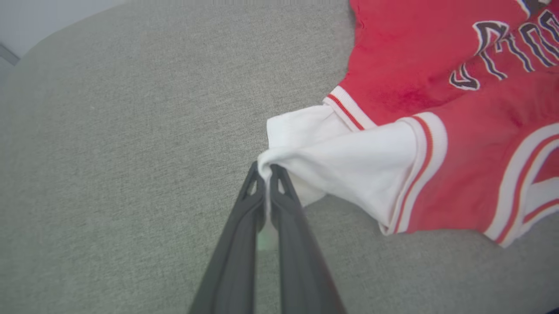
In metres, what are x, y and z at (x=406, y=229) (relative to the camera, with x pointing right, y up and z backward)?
(0.078, -0.048, -0.128)

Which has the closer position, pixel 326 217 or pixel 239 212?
pixel 239 212

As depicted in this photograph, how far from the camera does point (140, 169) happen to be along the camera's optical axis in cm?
16.2

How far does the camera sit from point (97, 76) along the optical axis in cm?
22.3

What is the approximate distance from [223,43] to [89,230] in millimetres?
198

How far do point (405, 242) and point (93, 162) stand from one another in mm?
240

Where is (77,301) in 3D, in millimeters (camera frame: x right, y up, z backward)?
(-132, -100, -130)

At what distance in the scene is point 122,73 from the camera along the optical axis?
21.7 centimetres

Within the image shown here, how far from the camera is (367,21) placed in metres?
0.200

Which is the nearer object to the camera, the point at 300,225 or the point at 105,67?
the point at 300,225

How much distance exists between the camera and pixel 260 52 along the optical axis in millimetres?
204

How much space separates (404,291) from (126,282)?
173 millimetres

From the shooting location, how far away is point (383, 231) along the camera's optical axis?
132 mm

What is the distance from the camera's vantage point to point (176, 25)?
249 millimetres

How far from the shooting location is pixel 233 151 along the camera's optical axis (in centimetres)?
16.0

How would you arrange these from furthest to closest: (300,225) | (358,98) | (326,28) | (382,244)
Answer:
(326,28) → (358,98) → (382,244) → (300,225)

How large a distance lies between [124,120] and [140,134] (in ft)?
0.090

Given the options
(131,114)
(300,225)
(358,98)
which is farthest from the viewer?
(131,114)

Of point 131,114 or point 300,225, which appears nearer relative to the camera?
point 300,225

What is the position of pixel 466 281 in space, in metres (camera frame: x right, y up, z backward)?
(0.111, -0.078, -0.119)

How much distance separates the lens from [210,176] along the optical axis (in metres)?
0.154

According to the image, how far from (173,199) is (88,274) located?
74 millimetres

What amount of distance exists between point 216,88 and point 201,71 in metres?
0.030
